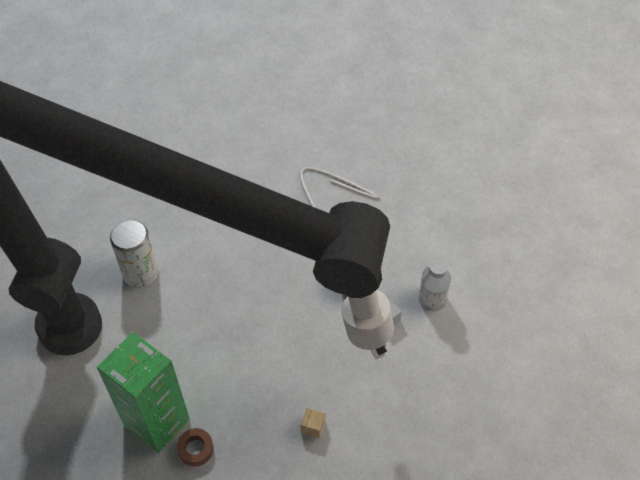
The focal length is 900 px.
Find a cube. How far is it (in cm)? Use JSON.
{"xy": [313, 423], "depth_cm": 143.0}
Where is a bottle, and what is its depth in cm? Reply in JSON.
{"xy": [434, 286], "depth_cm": 152.0}
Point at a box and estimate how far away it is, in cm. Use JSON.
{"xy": [144, 391], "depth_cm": 127.9}
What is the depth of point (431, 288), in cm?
152.3
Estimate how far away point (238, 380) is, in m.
1.51
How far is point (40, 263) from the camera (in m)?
1.36
